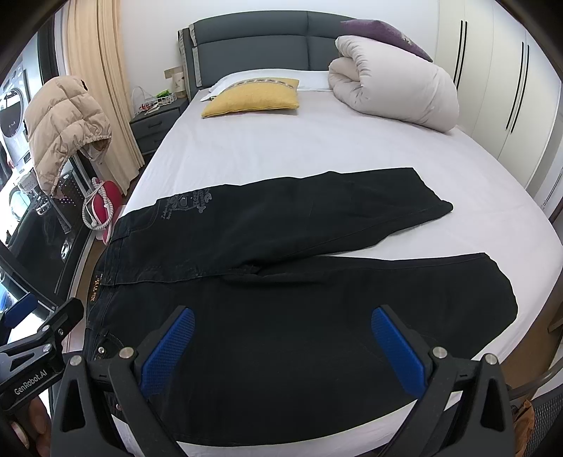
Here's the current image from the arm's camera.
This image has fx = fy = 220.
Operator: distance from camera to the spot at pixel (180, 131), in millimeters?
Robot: 732 mm
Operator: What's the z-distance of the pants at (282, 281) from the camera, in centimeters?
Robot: 28.1 cm
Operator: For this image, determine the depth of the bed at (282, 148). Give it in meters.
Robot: 0.574 m
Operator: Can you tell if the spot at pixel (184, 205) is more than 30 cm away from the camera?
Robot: Yes
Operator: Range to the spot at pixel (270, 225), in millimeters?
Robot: 349 mm
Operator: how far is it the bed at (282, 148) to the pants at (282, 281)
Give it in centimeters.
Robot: 43.7 cm
